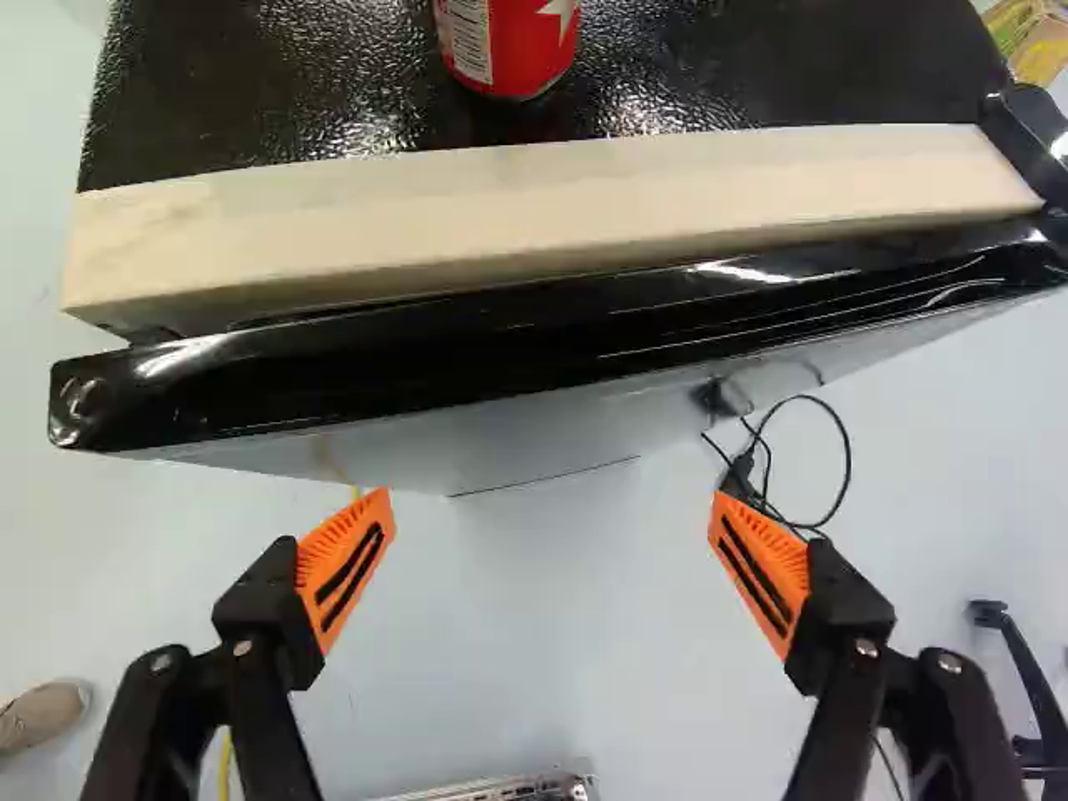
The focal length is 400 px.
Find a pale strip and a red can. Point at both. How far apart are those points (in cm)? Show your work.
Pale strip: pixel (551, 211), depth ≈ 16.1 cm
Red can: pixel (509, 42), depth ≈ 14.7 cm
Difference across the image ≈ 5.9 cm
Depth difference = 16.1 − 14.7 = 1.4 cm
Distance = √(difference across the image² + depth difference²) = √(5.9² + 1.4²) = 6.1 cm
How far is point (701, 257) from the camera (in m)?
0.179
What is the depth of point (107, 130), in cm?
15.4
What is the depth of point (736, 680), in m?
0.879
